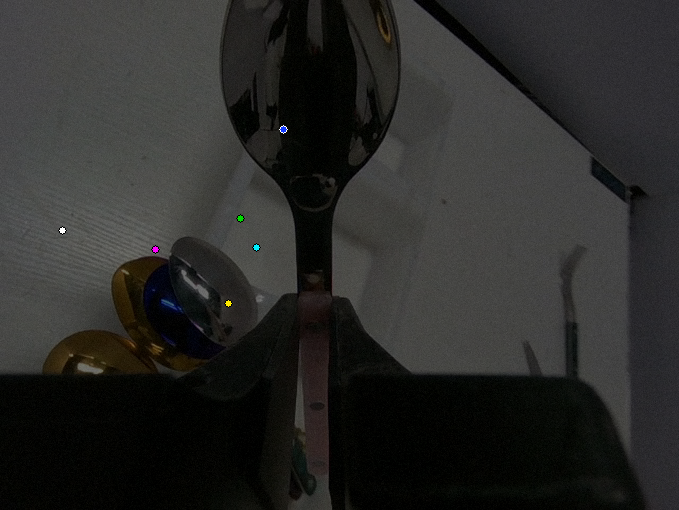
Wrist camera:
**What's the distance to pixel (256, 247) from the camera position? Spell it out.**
Thirty-three centimetres.

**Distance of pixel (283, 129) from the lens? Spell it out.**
Eleven centimetres.

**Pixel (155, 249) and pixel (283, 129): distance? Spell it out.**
Twenty-one centimetres.

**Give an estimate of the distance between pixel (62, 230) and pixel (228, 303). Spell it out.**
Thirteen centimetres.

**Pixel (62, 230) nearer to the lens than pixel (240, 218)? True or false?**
True.

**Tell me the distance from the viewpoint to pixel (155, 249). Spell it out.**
Twenty-nine centimetres.

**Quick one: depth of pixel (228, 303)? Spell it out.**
Twenty-one centimetres.

